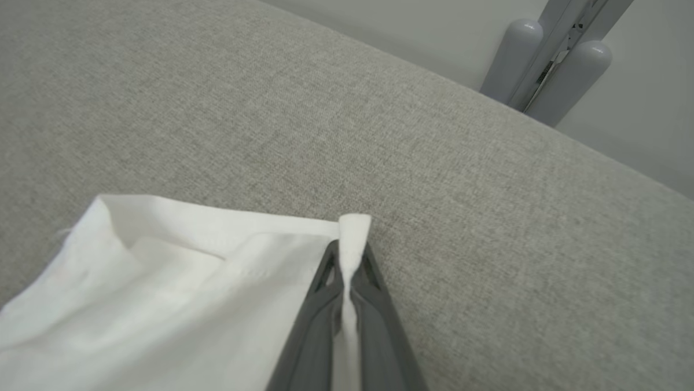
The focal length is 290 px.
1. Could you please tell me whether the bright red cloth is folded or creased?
The cloth is white, not red.
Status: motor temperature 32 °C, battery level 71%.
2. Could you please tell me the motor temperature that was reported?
32 °C
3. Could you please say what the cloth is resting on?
The cloth is on a grey, fabric-like surface.
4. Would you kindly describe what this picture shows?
A dark gripper is pinching a piece of white cloth over a grey textured surface, with rounded grey posts in the background.
5. Depth estimate for the spot at pixel column 118, row 11, please.
21.2 centimeters
6. Any idea how far the spot at pixel column 547, row 22 is from the spot at pixel column 118, row 11?
39.0 centimeters
7. With the spot at pixel column 105, row 174 as zero, what's the depth of the spot at pixel column 547, row 22?
17.2 centimeters
8. Tell me the distance from the camera to the upholstery at pixel column 494, row 221.
11.6 centimeters
